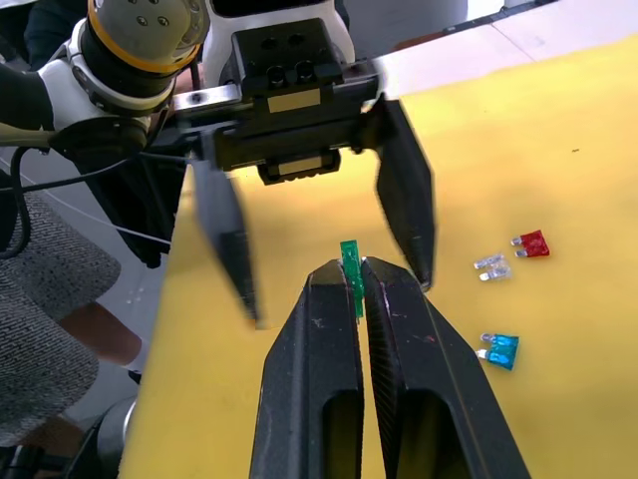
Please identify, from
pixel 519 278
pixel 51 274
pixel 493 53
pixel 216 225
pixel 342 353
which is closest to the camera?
pixel 342 353

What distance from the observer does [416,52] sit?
20.89 inches

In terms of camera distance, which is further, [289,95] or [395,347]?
[289,95]

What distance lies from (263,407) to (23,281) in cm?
73.8

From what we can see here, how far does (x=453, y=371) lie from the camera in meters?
0.062

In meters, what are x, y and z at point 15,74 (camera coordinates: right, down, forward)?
(-0.200, -0.106, 0.254)

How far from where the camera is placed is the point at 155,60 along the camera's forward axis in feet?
0.737

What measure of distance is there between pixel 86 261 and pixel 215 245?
706 millimetres

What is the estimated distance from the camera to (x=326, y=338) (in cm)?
6.5

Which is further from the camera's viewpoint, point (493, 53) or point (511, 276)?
point (493, 53)

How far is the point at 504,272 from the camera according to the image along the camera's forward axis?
0.248 m

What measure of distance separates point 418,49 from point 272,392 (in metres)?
0.572

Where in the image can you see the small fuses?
[351, 275]

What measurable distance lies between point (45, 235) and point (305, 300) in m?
0.722

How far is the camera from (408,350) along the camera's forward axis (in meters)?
0.064

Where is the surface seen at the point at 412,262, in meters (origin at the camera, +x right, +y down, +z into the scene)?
(0.031, 0.009, 0.134)

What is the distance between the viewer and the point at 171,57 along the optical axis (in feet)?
0.742

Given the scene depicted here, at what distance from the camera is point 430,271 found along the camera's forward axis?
0.420 ft
